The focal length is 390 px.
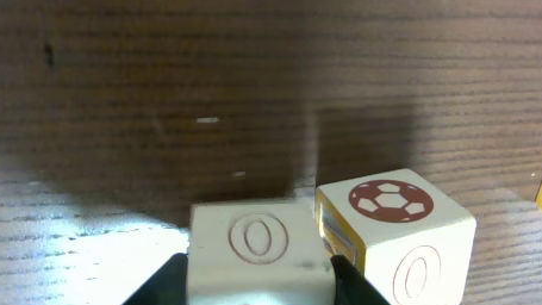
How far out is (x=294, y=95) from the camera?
0.102m

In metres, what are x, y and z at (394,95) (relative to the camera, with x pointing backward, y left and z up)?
(-0.111, -0.035, 0.016)

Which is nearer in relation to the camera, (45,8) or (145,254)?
(45,8)

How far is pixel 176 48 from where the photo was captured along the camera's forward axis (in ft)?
0.292

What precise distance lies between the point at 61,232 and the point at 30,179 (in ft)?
0.055

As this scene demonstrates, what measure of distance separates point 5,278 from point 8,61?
0.189 ft

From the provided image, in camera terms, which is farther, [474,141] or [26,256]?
[474,141]

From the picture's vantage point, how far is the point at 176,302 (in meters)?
0.078

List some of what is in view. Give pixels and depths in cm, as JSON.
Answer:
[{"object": "table", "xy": [112, 64], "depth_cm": 8.6}]

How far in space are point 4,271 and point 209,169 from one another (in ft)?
0.194

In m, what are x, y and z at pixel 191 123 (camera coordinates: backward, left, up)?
(-0.097, 0.020, 0.007)

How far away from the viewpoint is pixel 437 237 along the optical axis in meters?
0.095

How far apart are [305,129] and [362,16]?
3.3 cm

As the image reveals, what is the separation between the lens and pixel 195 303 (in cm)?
7.8

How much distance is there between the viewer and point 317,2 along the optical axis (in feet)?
0.309

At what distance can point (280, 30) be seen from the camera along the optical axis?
9.4 cm

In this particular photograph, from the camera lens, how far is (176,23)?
8.7 cm
